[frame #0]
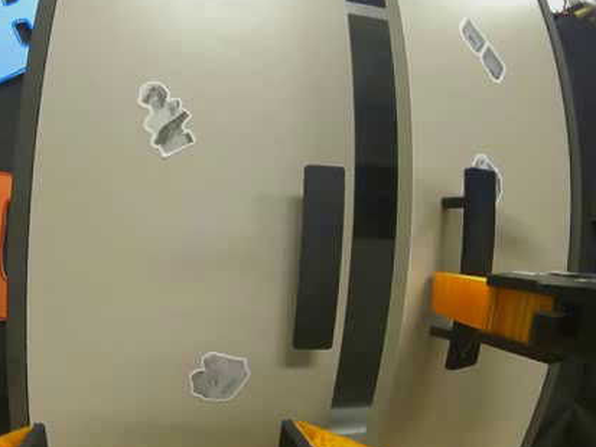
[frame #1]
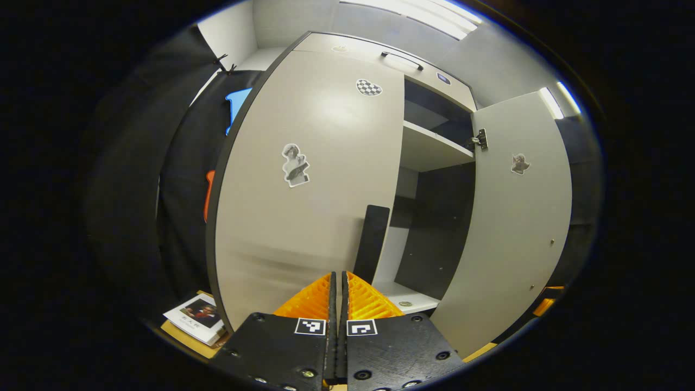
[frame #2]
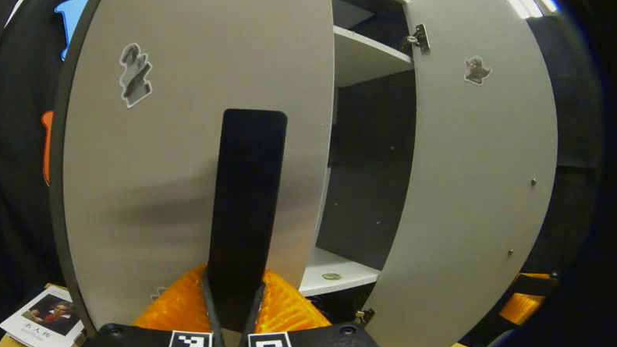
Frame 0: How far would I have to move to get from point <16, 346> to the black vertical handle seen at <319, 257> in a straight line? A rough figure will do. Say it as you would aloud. Twenty-four centimetres
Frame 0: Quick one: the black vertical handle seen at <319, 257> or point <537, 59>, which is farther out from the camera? Point <537, 59>
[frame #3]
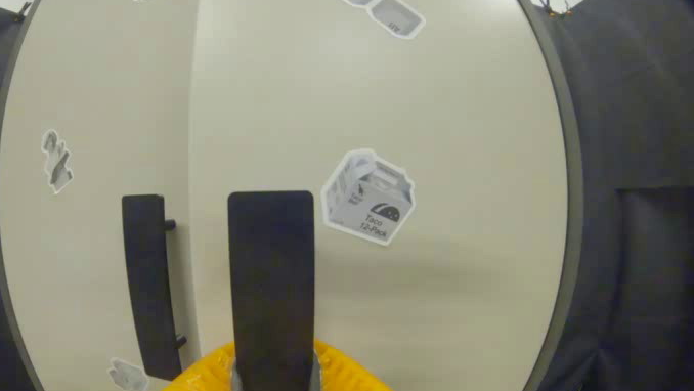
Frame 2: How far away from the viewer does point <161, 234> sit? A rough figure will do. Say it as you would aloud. Fourteen centimetres
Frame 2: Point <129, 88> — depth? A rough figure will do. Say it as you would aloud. Twelve centimetres
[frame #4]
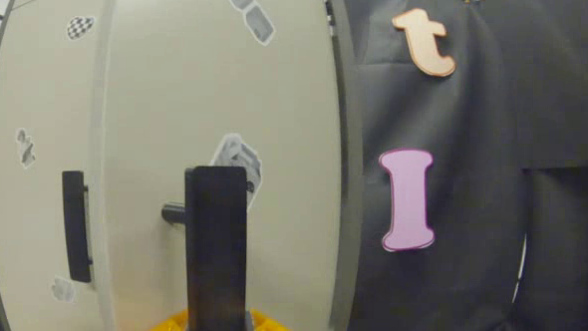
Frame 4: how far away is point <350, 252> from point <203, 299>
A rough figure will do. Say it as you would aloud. Twenty-four centimetres
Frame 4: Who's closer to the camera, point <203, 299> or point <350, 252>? Point <203, 299>
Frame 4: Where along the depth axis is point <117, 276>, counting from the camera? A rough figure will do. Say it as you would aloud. Thirteen centimetres
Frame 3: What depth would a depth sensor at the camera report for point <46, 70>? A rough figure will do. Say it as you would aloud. Eighteen centimetres
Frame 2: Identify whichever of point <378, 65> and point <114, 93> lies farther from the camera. Point <378, 65>
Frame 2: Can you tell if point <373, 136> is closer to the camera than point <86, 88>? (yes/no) No
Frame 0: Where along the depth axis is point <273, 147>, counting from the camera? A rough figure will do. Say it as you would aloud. Thirty-four centimetres
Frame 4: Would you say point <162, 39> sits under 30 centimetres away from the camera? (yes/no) Yes
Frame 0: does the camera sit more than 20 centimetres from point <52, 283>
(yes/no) Yes
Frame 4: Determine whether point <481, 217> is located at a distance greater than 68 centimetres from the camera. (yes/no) Yes
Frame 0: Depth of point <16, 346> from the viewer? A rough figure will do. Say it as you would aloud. Twenty-eight centimetres
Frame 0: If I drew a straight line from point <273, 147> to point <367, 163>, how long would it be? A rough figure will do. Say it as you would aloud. Eight centimetres
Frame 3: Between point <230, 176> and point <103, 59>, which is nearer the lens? Point <230, 176>
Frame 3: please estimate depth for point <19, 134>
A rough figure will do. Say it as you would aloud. Eighteen centimetres
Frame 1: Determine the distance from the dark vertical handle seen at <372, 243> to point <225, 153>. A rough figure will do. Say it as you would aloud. Twenty-four centimetres
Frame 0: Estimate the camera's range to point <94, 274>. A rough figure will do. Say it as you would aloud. Thirty centimetres
